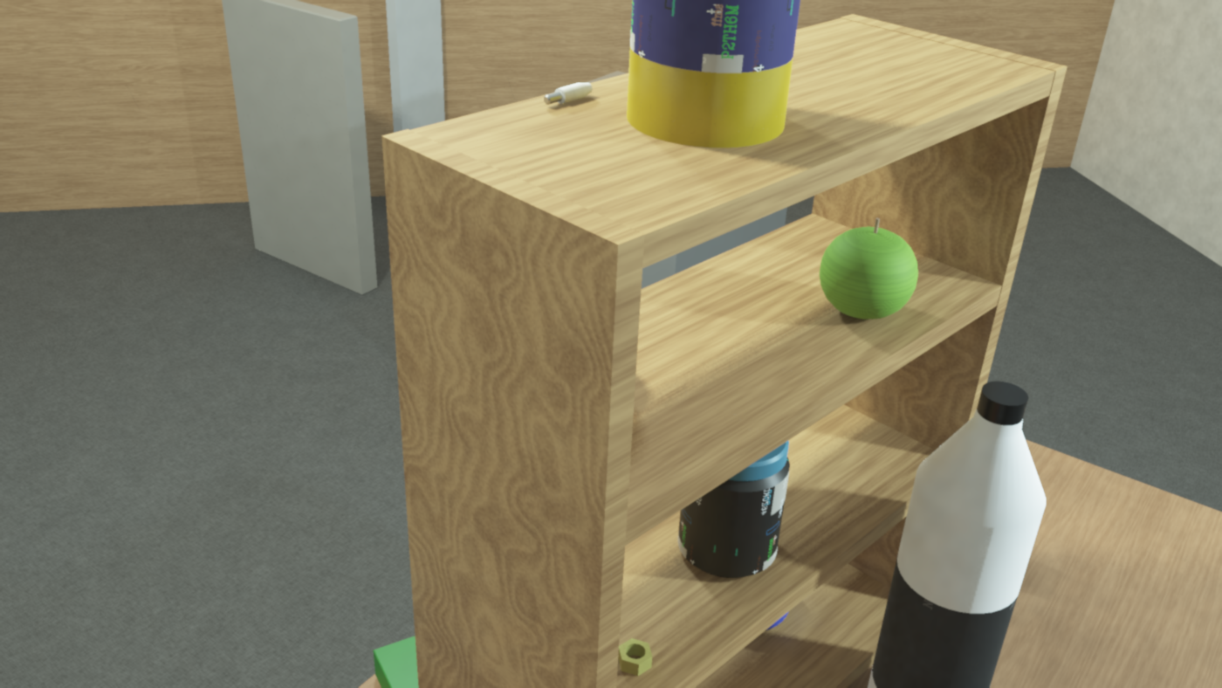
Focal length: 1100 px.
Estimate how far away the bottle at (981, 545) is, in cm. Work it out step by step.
Real size ≈ 8.5 cm
Endpoints: (904, 527), (1029, 556)
Apparent size = √((1029 - 904)² + (556 - 527)²) = 128 px
Distance from the camera = focal length × real size / apparent size = 1100 × 8.5 / 128 = 73.0 cm
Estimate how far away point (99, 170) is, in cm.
355.0
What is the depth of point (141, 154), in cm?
355.1
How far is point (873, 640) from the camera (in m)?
0.937
